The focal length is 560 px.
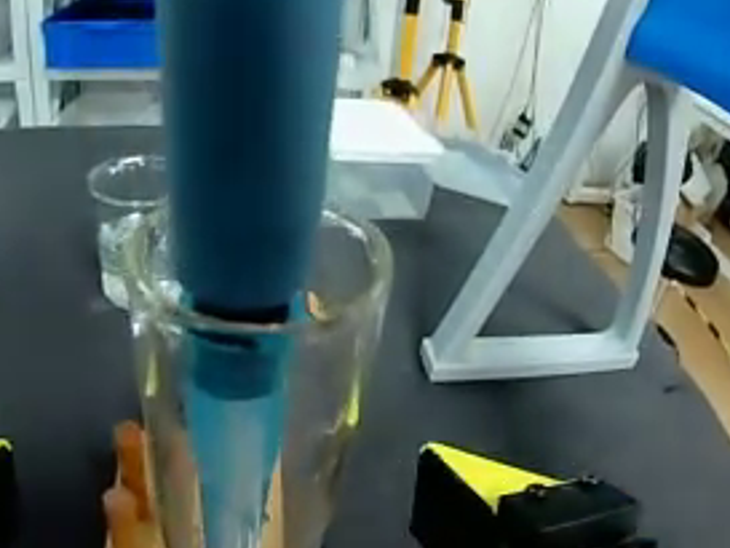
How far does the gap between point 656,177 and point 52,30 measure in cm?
164.2

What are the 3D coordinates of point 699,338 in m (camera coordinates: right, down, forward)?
(1.280, 0.242, 1.848)

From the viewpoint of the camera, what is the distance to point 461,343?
326mm

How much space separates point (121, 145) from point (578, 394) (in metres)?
0.49

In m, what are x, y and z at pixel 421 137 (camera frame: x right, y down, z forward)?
(0.052, -0.117, 0.484)

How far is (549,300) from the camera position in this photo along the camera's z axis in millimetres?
433

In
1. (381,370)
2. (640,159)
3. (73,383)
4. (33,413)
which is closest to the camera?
(33,413)

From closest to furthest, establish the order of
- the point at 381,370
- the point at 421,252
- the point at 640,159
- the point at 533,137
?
1. the point at 381,370
2. the point at 421,252
3. the point at 640,159
4. the point at 533,137

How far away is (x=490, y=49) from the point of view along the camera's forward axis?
91.22 inches

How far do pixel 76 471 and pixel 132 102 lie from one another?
1.89m

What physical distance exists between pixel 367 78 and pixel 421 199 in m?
1.39

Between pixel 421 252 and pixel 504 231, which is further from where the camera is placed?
pixel 421 252

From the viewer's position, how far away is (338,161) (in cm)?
44.0

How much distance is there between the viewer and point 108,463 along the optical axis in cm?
24.1

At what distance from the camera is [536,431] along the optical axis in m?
0.31

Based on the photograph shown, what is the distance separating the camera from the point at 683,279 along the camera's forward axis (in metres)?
1.45

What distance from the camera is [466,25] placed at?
2.23 m

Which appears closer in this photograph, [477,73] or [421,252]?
[421,252]

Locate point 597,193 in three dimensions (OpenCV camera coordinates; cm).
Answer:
(117.7, -37.5, 263.0)

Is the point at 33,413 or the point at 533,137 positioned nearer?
the point at 33,413

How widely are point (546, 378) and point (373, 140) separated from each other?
0.24m

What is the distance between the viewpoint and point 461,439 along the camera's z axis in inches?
11.84

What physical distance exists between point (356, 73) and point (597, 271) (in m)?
1.45
